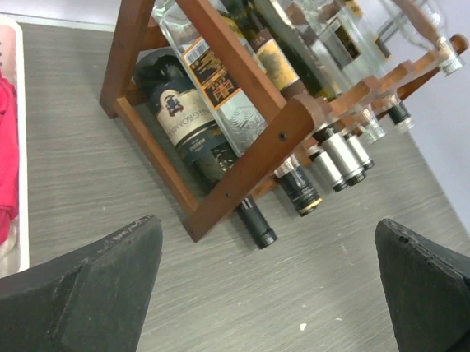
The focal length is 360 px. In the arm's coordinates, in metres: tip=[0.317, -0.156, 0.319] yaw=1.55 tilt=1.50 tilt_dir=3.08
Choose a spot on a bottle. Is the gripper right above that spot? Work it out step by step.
Bottle: at (177, 108)
Spot straight below the gripper: (132, 343)
Offset right in the picture ≈ -0.019 m (as if seen from straight overhead; perspective puts the point's pixel right of the landing spot)
Offset up in the picture ≈ 0.256 m
Picture right, in the arm's axes = (cos(yaw), sin(yaw)) = (cos(1.55), sin(1.55)) = (0.021, 1.000)
Picture up, in the arm's axes = (-sin(yaw), cos(yaw)) = (-1.000, 0.021)
Move = offset right * picture right + offset up * picture up = -0.019 * (0.021, 1.000) + 0.256 * (-1.000, 0.021) = (-0.256, -0.014) m
Target = tip + move = (0.317, -0.156) + (-0.256, -0.014) = (0.061, -0.170) m
Distance to move = sqrt((-0.256)^2 + (-0.014)^2) = 0.256 m
Lined up (within 0.02 m)? 0.256 >= 0.02, so no
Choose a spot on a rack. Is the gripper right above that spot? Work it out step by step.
Rack: at (295, 116)
Spot straight below the gripper: (132, 343)
Offset right in the picture ≈ 0.044 m
Offset up in the picture ≈ 0.121 m
Picture right, in the arm's axes = (cos(yaw), sin(yaw)) = (cos(1.55), sin(1.55)) = (0.021, 1.000)
Picture up, in the arm's axes = (-sin(yaw), cos(yaw)) = (-1.000, 0.021)
Move = offset right * picture right + offset up * picture up = 0.044 * (0.021, 1.000) + 0.121 * (-1.000, 0.021) = (-0.120, 0.047) m
Target = tip + move = (0.317, -0.156) + (-0.120, 0.047) = (0.197, -0.109) m
Distance to move = sqrt((-0.120)^2 + 0.047^2) = 0.129 m
Lined up (within 0.02 m)? 0.129 >= 0.02, so no
